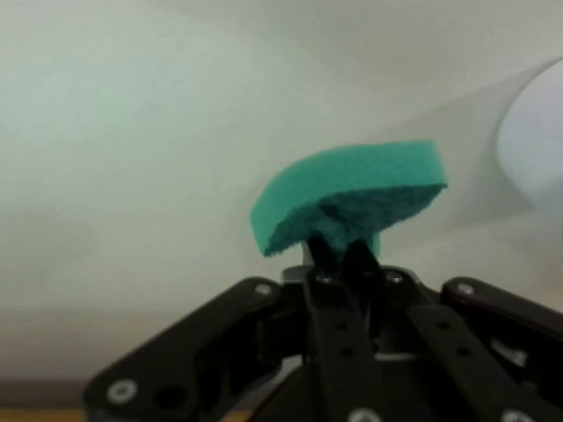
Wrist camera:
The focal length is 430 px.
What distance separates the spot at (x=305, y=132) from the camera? The depth is 25.7 cm.
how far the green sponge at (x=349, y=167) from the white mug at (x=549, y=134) Roughly 15.1 cm in a straight line.
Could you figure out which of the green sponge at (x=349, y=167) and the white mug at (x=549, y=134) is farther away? The white mug is more distant.
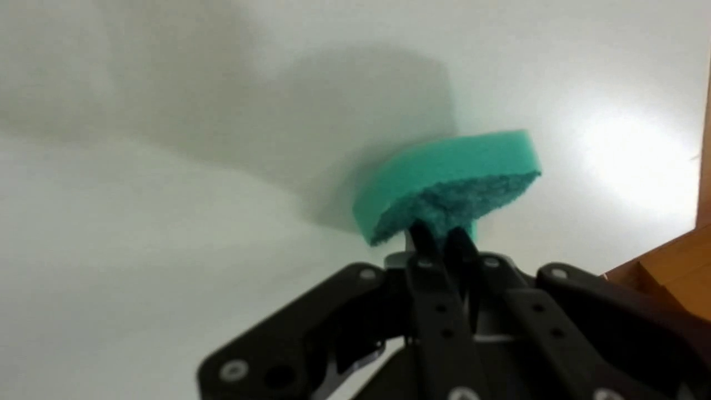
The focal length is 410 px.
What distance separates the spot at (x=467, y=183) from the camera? The depth is 13.5 cm.
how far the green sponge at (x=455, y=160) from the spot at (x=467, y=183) Roughly 0.9 cm in a straight line.
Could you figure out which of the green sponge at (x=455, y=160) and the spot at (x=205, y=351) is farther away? The spot at (x=205, y=351) is more distant.
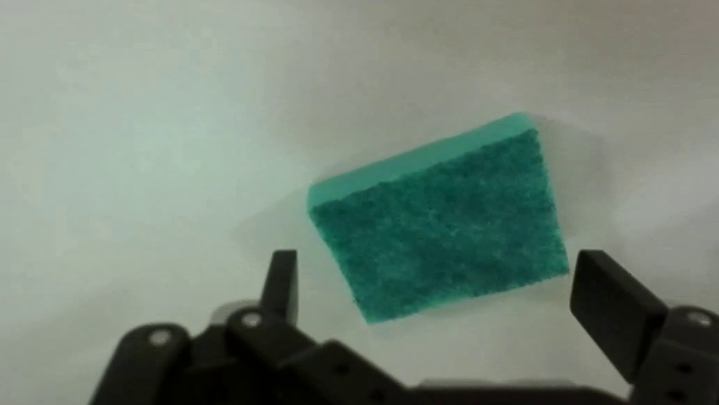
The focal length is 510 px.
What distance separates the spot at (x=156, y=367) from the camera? The depth is 9.5 cm.
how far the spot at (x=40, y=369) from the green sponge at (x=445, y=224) Roughly 20.5 cm in a straight line.
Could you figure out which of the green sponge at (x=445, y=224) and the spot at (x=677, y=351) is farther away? The green sponge at (x=445, y=224) is more distant.
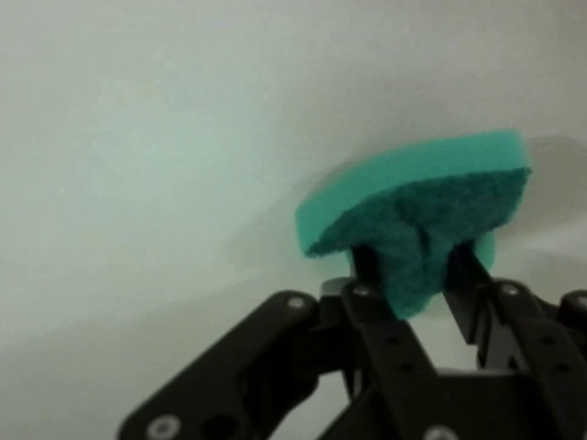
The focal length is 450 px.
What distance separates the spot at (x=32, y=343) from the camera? The depth is 21.9 cm.
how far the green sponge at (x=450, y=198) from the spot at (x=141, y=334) Roughly 15.1 cm in a straight line.
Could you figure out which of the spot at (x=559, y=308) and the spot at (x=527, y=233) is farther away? The spot at (x=527, y=233) is more distant.
